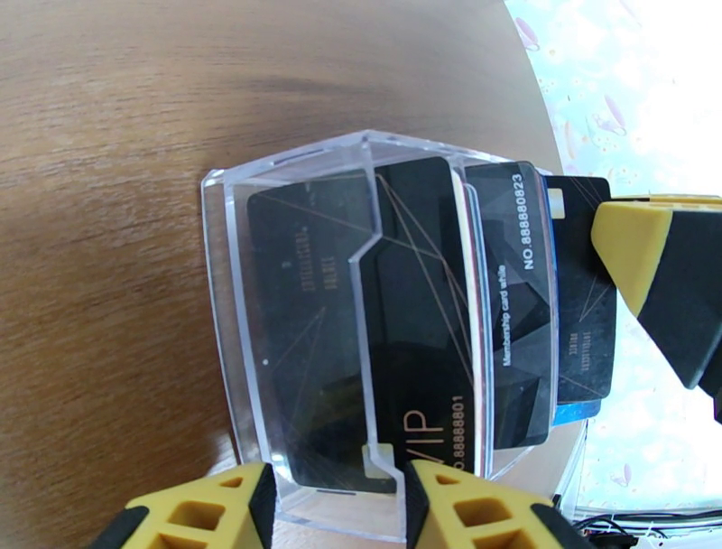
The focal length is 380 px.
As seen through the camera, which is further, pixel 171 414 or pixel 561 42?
pixel 561 42

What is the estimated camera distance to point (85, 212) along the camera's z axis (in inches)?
2.95

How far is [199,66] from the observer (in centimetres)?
9.6

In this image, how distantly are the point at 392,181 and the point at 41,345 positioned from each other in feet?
0.288

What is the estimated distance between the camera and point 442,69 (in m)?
0.203

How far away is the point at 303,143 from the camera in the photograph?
12.4cm

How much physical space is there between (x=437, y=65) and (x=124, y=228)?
20.0 centimetres

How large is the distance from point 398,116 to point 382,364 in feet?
0.418

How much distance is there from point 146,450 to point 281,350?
4.6 cm

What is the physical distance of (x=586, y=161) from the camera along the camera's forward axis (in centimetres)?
45.0

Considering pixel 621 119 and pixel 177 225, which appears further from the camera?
pixel 621 119

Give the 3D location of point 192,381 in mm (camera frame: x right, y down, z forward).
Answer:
(-40, 26, 94)

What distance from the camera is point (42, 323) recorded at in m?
0.066

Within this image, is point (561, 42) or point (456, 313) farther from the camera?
point (561, 42)

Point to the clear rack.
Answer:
(298, 181)

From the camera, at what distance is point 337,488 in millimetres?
88

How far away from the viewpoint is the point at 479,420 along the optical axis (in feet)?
0.248

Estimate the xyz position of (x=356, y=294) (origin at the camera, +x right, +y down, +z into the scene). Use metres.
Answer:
(0.003, 0.002, 0.080)
